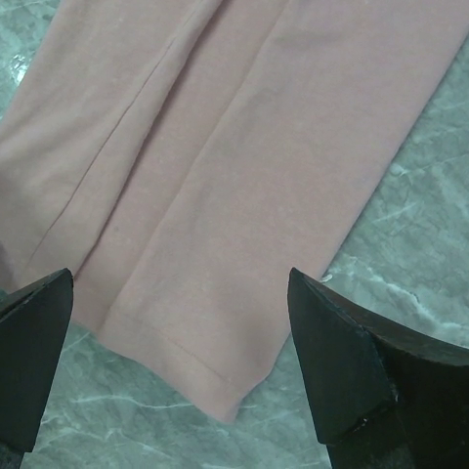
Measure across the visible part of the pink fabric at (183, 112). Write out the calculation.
Real size ≈ 25.3 cm
Edge pixels: (48, 33), (358, 214)
Apparent size = √((358 − 48)² + (214 − 33)²) = 359 px
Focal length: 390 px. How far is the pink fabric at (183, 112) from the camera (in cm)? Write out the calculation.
Distance from the camera = focal length × real size / apparent size = 390 × 25.3 / 359 = 27.5 cm
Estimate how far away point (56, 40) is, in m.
0.277
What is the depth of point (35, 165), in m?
0.280
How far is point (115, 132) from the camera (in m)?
0.272
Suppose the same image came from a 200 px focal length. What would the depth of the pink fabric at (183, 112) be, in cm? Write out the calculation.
Distance from the camera = focal length × real size / apparent size = 200 × 25.3 / 359 = 14.1 cm
